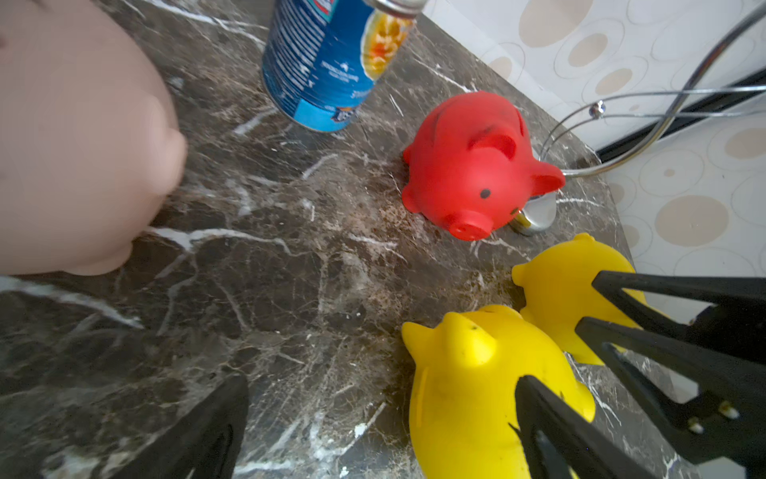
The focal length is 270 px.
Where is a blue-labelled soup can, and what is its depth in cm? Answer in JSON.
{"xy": [333, 44], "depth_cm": 16.2}
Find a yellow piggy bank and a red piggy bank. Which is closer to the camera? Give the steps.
Yellow piggy bank: at (485, 348), depth ≈ 15.0 cm
Red piggy bank: at (477, 173), depth ≈ 19.3 cm
Comparison: 15.0 < 19.3
Closer to the camera: yellow piggy bank
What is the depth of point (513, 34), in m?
0.463
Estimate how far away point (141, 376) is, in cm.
13.2
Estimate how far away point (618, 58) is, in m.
0.503
